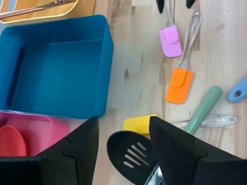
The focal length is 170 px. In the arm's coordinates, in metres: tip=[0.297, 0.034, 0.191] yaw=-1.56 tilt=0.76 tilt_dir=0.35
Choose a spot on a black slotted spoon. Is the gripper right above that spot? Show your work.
Black slotted spoon: at (131, 153)
Where the gripper would land: (150, 143)
Gap right in the image ≈ -0.029 m
Gap up in the image ≈ -0.017 m
Image right, in the arm's axes = (cos(yaw), sin(yaw)) = (cos(-1.56), sin(-1.56)) = (0.011, -1.000)
Image up, in the arm's axes = (-sin(yaw), cos(yaw)) = (1.000, 0.011)
Move = gap right * image right + gap up * image up = -0.029 * (0.011, -1.000) + (-0.017) * (1.000, 0.011) = (-0.017, 0.029) m
New position = tip + move = (0.297, 0.034) + (-0.017, 0.029) = (0.280, 0.063) m
Distance to move = sqrt((-0.017)^2 + 0.029^2) = 0.034 m
Lined up (within 0.02 m)? 0.034 >= 0.02, so no
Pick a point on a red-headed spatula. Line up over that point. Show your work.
Red-headed spatula: at (11, 141)
Where the gripper would land: (150, 143)
Gap right in the image ≈ -0.282 m
Gap up in the image ≈ 0.009 m
Image right, in the arm's axes = (cos(yaw), sin(yaw)) = (cos(-1.56), sin(-1.56)) = (0.011, -1.000)
Image up, in the arm's axes = (-sin(yaw), cos(yaw)) = (1.000, 0.011)
Move = gap right * image right + gap up * image up = -0.282 * (0.011, -1.000) + 0.009 * (1.000, 0.011) = (0.006, 0.282) m
New position = tip + move = (0.297, 0.034) + (0.006, 0.282) = (0.303, 0.316) m
Distance to move = sqrt(0.006^2 + 0.282^2) = 0.282 m
Lined up already (within 0.02 m)? 0.282 >= 0.02, so no
